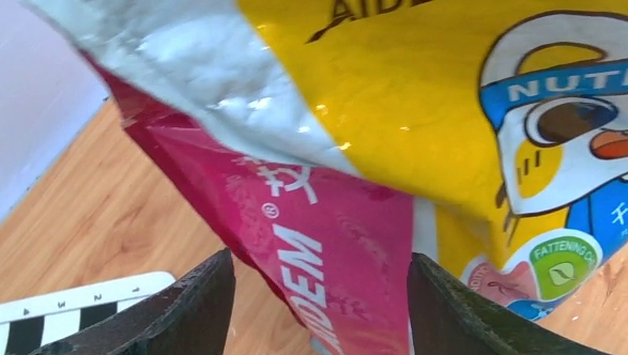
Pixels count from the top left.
Operator: Between the point at [242, 16] and the point at [119, 266], how far is it? (in cm)
Robot: 36.8 centimeters
Operator: What's nearer the camera in this picture, the point at [55, 170] or the point at [623, 209]?
Robot: the point at [623, 209]
Operator: Estimate the distance between the camera and the point at [613, 205]. (in cm)
Robot: 14.9 centimeters
Operator: distance the point at [613, 205] and the point at [272, 203]
(in cm)
Robot: 11.3 centimeters
Operator: Say the depth of the point at [119, 266]. (in cm)
Robot: 40.9 centimeters
Operator: What depth would a depth sensor at the camera report for the point at [579, 101]? (in cm)
Robot: 11.8 centimeters
Operator: Given the point at [242, 16] and the point at [272, 203], return the one farther from the camera.
Robot: the point at [272, 203]
